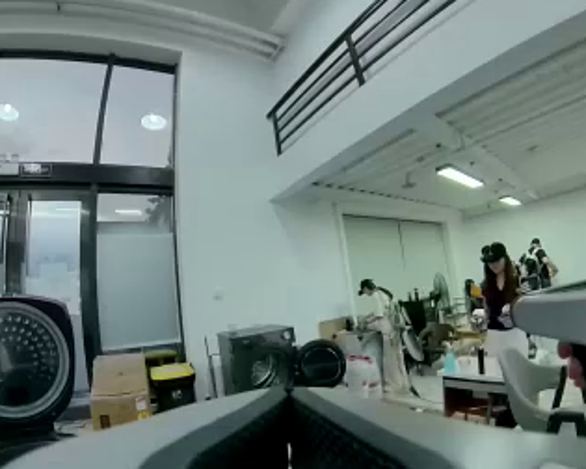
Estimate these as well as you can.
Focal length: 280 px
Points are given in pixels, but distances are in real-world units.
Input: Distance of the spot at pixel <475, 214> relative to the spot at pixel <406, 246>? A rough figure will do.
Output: ~272cm
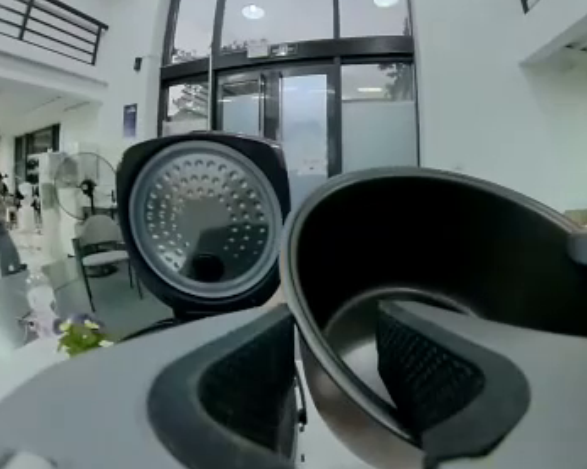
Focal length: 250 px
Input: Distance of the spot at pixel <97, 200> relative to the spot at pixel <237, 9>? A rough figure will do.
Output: ~330cm
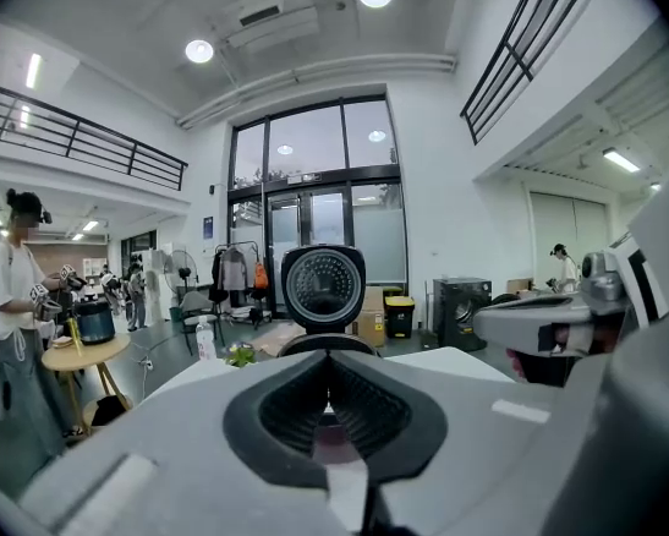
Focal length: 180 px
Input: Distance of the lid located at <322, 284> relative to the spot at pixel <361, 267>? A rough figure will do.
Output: ~13cm
